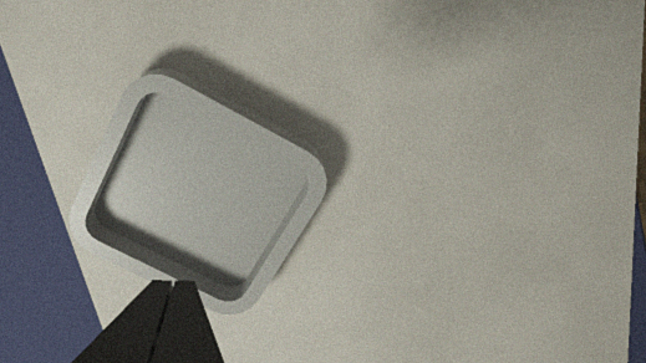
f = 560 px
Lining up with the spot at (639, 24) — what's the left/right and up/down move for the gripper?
right 0.176 meters and up 0.061 meters
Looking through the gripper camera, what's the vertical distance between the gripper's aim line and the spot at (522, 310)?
down 0.073 meters
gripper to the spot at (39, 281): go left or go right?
left
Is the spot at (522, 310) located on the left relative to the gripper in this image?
no
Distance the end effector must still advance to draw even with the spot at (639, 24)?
0.111 meters
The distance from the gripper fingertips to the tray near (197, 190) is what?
0.114 meters
